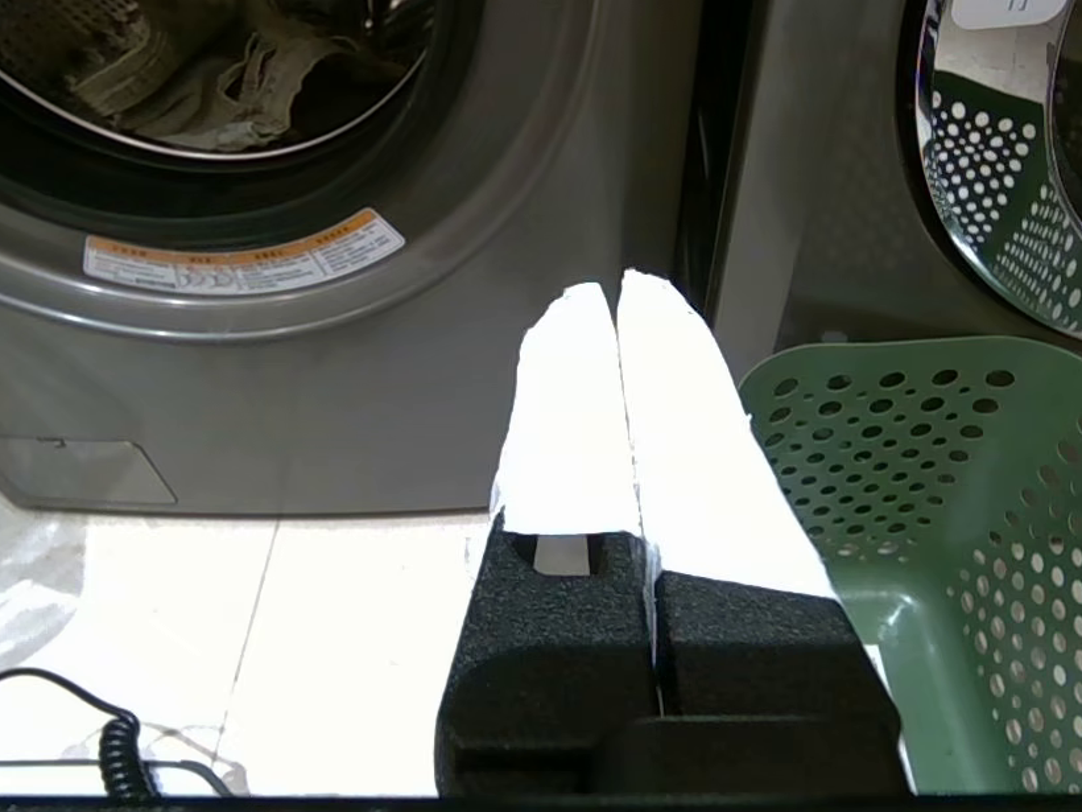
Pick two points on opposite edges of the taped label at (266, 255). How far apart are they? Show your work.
True size ≈ 24.4 cm
Opposite edges: (86, 274), (404, 242)
Size in the image = √((404 - 86)² + (274 - 242)²) = 320 px
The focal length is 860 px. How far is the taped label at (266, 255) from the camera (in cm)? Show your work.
Distance from the camera = focal length · true size / size in the image = 860 · 24.4 / 320 = 65.6 cm
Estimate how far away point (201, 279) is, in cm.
63.8
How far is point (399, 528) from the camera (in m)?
0.857
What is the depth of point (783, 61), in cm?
47.7
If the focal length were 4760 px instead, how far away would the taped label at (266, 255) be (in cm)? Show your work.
Distance from the camera = focal length · true size / size in the image = 4760 · 24.4 / 320 = 362.9 cm
